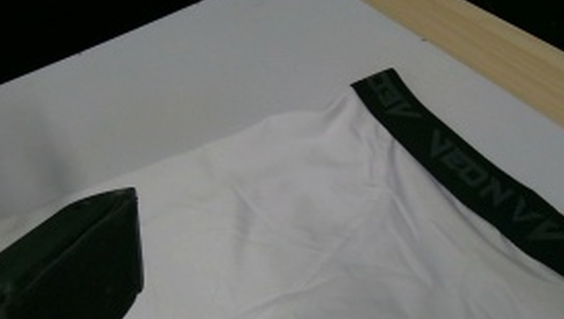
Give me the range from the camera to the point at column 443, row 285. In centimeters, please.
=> 23.1 cm.
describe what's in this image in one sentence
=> A white garment with a dark green lettered waistband lies on a pale surface, with a dark gripper finger at the lower left and a strip of light wood at the upper right.
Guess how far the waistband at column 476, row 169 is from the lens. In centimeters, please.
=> 27.5 cm.
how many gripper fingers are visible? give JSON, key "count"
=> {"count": 1}
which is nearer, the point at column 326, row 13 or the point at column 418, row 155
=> The point at column 418, row 155.
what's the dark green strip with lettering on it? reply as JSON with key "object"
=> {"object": "waistband"}
